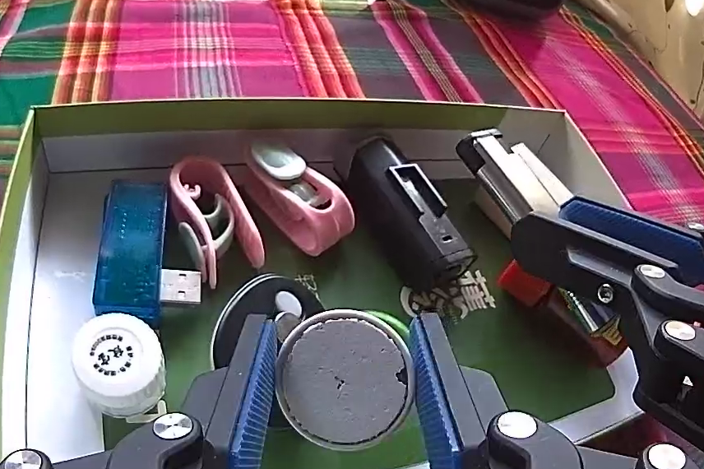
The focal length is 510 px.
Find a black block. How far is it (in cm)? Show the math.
Pixel: (410, 215)
Edge pixels: (374, 233), (439, 192)
Span in the image = sqrt((439 - 374)^2 + (233 - 192)^2) = 77 px
True span ≈ 2.9 cm
Depth = focal length * true span / span in the image = 510 * 2.9 / 77 = 19.2 cm
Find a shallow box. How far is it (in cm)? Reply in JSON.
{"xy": [11, 215], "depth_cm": 13.7}
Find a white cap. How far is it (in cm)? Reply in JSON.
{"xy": [118, 359], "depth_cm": 12.7}
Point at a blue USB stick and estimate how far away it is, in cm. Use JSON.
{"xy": [131, 248], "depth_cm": 15.5}
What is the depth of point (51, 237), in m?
0.17
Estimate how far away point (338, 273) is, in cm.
18.6
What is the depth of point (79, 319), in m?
0.15
